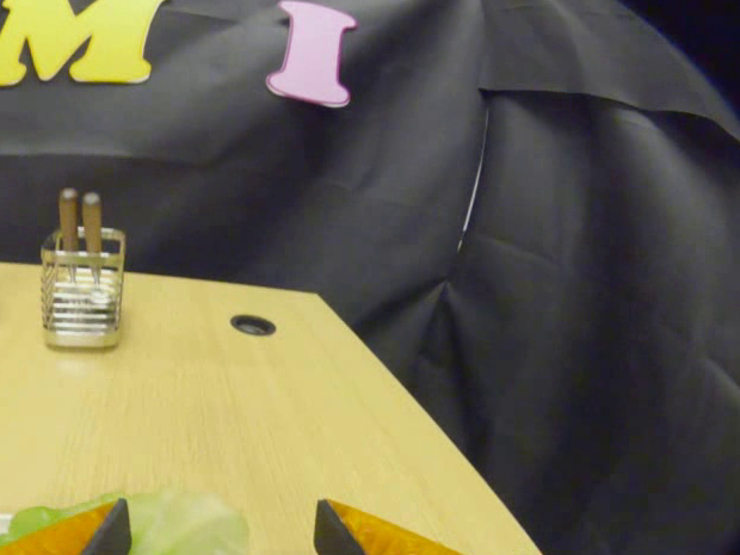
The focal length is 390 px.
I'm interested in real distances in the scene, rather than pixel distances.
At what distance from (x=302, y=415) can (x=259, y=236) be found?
18.83 inches

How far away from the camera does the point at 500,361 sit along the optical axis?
29.12 inches

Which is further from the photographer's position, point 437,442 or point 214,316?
point 214,316

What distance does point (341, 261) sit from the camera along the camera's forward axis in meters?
0.798

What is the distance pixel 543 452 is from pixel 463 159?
70.0cm

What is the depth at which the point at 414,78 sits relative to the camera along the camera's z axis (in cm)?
74.5

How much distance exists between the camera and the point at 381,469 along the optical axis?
11.10 inches

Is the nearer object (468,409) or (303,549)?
(303,549)

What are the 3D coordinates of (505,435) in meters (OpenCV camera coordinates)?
(0.301, 0.335, 0.687)

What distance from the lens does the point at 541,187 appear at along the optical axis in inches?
28.04

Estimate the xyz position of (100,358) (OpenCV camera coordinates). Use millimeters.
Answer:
(-242, 81, 280)

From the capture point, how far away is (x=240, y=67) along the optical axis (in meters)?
0.588

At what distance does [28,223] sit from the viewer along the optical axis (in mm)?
464

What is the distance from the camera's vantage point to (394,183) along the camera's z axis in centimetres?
79.2

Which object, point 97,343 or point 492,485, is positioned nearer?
point 97,343

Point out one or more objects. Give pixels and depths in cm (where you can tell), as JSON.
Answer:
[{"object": "wire holder", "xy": [82, 289]}, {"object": "worktop", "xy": [180, 414], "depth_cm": 25.6}]

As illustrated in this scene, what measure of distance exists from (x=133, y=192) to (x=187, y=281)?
0.220m

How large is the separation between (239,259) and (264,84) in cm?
40.2
